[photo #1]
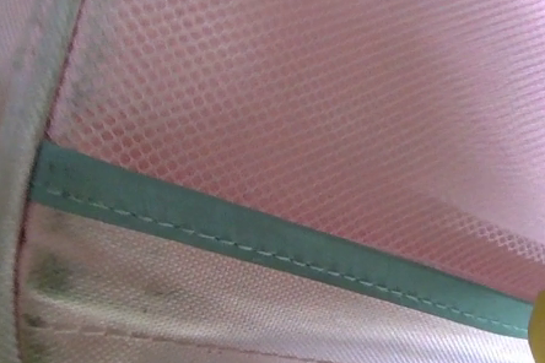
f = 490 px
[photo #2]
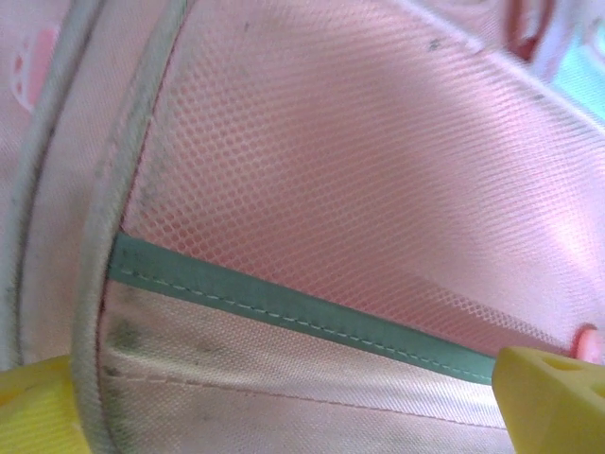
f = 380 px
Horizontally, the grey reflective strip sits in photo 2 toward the left.
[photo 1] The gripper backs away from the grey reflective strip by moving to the right.
